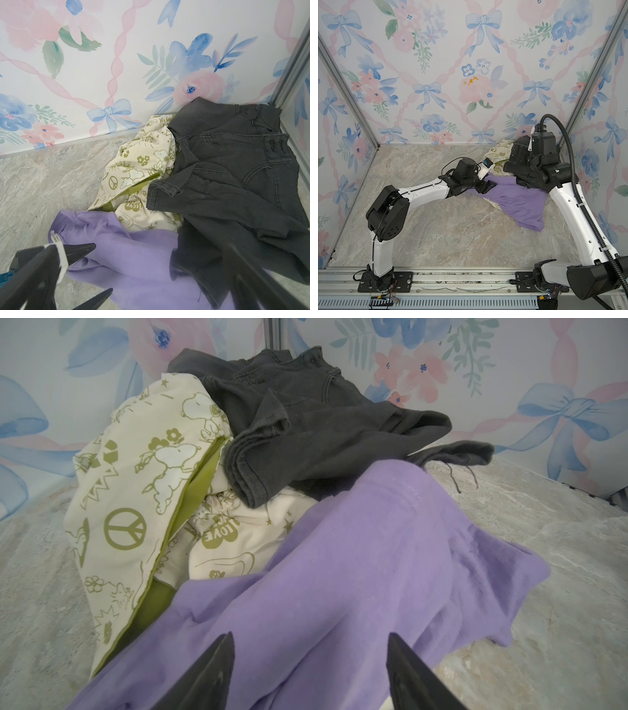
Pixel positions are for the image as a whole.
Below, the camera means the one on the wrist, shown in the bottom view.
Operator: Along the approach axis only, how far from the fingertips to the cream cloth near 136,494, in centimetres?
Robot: 10.0 centimetres
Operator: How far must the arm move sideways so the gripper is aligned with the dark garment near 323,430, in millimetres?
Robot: right 20 millimetres
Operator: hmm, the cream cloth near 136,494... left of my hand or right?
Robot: left
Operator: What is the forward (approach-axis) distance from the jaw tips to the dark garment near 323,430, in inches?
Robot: 8.7 inches
